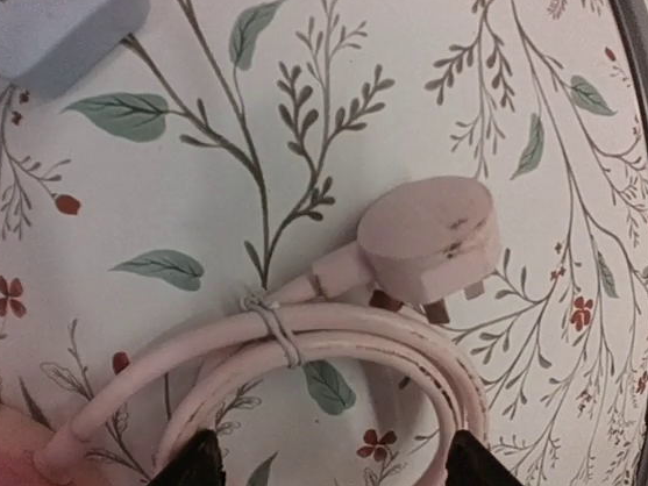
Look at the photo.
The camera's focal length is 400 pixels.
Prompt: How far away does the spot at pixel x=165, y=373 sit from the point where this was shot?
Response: 10.9cm

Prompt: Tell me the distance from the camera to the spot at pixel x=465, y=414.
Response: 11.3cm

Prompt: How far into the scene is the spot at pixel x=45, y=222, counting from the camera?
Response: 9.6cm

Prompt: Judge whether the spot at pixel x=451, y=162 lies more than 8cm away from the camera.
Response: Yes

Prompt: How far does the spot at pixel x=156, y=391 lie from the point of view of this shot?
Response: 10.9cm

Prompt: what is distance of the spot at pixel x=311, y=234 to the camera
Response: 11.5cm

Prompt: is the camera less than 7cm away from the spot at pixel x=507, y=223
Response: No

